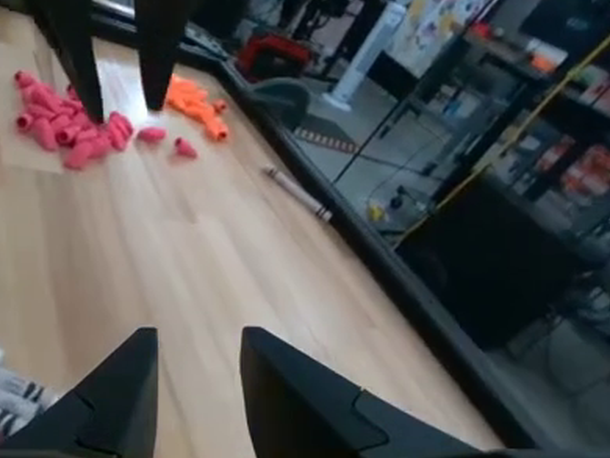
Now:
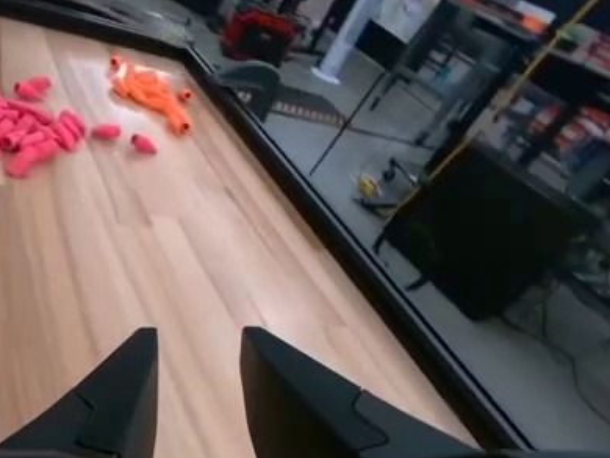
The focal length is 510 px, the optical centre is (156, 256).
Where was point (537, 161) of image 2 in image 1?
[543, 197]
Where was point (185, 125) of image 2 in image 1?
[222, 134]
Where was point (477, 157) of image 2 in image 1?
[486, 188]
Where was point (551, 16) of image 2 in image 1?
[562, 57]
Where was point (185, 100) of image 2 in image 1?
[221, 111]
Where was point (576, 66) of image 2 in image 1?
[584, 107]
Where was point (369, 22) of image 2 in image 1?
[382, 53]
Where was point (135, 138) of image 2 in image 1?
[178, 142]
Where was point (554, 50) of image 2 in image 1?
[564, 90]
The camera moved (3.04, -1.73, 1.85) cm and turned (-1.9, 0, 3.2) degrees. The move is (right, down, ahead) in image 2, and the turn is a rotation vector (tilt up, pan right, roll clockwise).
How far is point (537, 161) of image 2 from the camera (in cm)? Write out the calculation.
Same point in image 1: (543, 197)
Lens distortion: small
With the camera's turn undone = (543, 197) rotated by (1.9, 0, -3.2) degrees = (541, 158)
Parallax in x = 541 - 537 = 4 px, too small to triangulate
Estimated depth ≈ 227.7 cm
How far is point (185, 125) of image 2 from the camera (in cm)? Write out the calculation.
Same point in image 1: (222, 134)
Lens distortion: small
With the camera's turn undone = (222, 134) rotated by (1.9, 0, -3.2) degrees = (215, 112)
Parallax in x = 215 - 185 = 30 px
Pixels from centre = 215 - 156 = 59 px
Depth = (focal length × move right - pixels from centre × move ahead) / parallax = (510 × 3.04 - 59 × 1.85) / 30 = (1550.4 - 109.15) / 30 = 1441.25 / 30 = 48.0 cm
